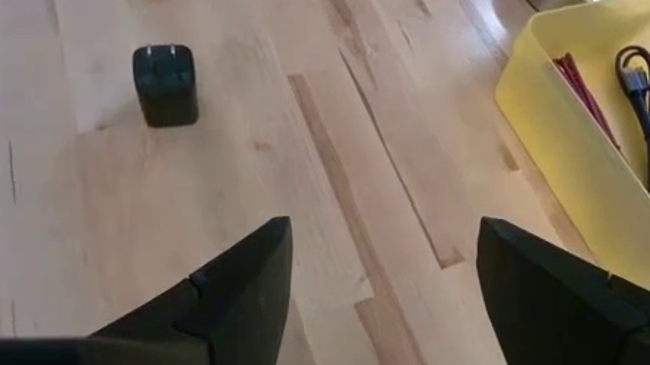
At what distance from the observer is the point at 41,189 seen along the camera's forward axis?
0.262 meters

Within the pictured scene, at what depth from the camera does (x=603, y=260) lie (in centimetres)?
29.0

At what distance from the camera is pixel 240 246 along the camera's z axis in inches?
3.55

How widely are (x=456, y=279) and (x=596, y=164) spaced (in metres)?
0.108

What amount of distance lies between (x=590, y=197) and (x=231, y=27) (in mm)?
262

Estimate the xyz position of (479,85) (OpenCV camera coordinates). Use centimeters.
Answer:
(11.5, -7.2, 34.5)

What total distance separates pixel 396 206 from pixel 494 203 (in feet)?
0.218

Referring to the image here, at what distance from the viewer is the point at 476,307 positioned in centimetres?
27.0

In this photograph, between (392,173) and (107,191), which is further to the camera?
(392,173)

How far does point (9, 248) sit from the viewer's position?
247mm

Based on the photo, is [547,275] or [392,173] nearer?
[547,275]

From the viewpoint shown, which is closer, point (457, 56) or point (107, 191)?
point (107, 191)

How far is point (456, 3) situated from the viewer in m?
0.379

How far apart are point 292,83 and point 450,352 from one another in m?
0.192

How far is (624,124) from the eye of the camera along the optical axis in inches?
13.73

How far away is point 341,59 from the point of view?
33.4 centimetres

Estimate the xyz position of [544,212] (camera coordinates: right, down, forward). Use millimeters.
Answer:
(144, 20, 305)

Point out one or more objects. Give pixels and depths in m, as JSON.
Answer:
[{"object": "yellow tray", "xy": [586, 164], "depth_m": 0.279}, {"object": "small black cube", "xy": [165, 85], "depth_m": 0.258}]
